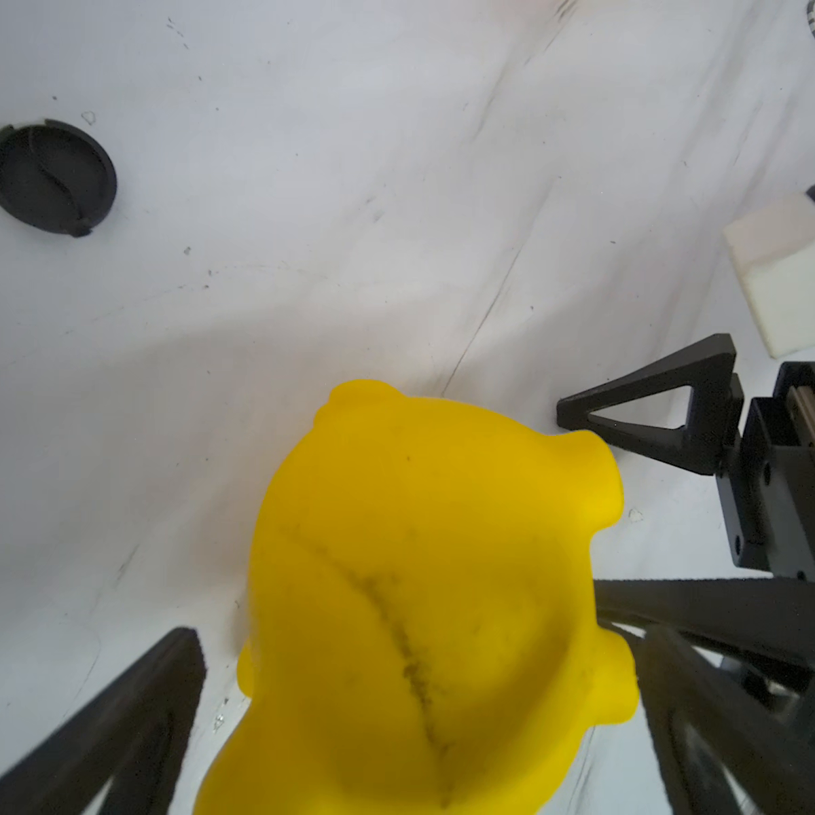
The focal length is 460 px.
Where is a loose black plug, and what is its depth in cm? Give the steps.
Position in the image: (51, 177)
Opposite edges: (27, 224), (71, 125)
Span in the image = √((71 − 27)² + (224 − 125)²) = 108 px
Physical span ≈ 3.5 cm
Depth = focal length × physical span / span in the image = 460 × 3.5 / 108 = 14.9 cm
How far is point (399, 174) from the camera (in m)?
0.212
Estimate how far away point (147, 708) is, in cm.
7.7
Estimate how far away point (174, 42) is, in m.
0.177
